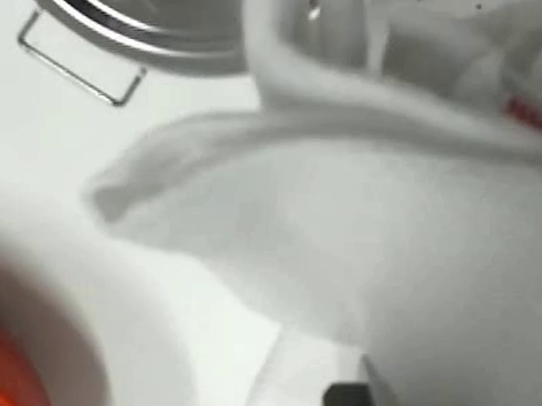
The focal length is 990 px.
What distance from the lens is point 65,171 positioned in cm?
33.1

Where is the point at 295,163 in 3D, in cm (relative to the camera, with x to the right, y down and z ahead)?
(0.3, -0.6, 14.5)

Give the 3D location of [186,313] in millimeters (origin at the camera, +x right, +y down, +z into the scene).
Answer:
(-31, 41, 362)

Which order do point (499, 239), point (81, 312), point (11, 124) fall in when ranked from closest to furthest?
point (499, 239) → point (11, 124) → point (81, 312)

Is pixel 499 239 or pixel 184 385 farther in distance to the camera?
pixel 184 385

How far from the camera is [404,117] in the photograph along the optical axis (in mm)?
146

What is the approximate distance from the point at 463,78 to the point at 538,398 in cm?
5.4

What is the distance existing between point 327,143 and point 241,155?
13mm

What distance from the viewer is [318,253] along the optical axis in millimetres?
150

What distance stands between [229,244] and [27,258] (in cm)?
22.0

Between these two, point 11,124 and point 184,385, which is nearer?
point 11,124

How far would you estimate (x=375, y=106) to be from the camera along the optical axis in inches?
5.82

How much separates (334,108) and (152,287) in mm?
219

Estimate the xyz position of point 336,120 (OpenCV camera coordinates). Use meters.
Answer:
(0.010, -0.012, 0.146)

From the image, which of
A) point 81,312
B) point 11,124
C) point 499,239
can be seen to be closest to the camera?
point 499,239

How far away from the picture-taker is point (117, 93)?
1.017 feet

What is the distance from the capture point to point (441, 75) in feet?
0.534

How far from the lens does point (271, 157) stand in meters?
0.145

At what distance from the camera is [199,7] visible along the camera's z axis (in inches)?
9.67

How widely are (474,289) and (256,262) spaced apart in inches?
1.38

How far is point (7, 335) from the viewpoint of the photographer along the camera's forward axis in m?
0.364
